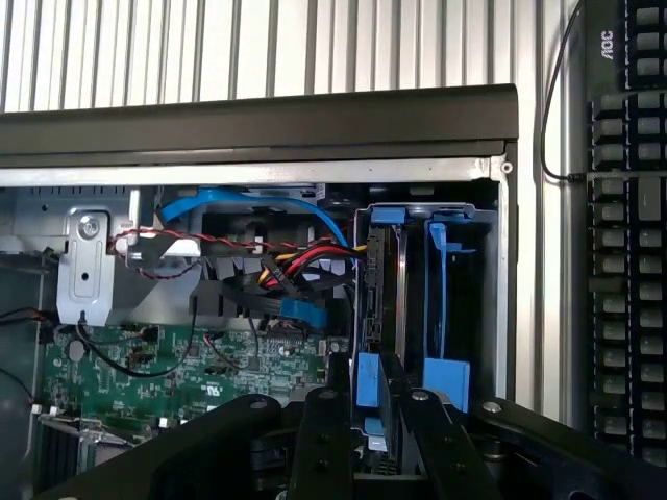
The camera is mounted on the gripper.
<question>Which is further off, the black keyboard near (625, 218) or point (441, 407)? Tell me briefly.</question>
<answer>It would be the black keyboard near (625, 218).</answer>
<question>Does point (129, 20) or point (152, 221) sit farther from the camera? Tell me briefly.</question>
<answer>Point (129, 20) is farther.</answer>
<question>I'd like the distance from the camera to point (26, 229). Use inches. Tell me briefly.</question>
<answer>Its depth is about 12.7 inches.</answer>
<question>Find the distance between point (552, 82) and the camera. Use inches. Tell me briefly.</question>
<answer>13.5 inches.</answer>
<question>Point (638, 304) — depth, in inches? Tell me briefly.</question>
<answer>I'd estimate 11.6 inches.</answer>
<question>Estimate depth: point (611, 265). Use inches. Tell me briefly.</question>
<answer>Point (611, 265) sits about 11.7 inches away.</answer>
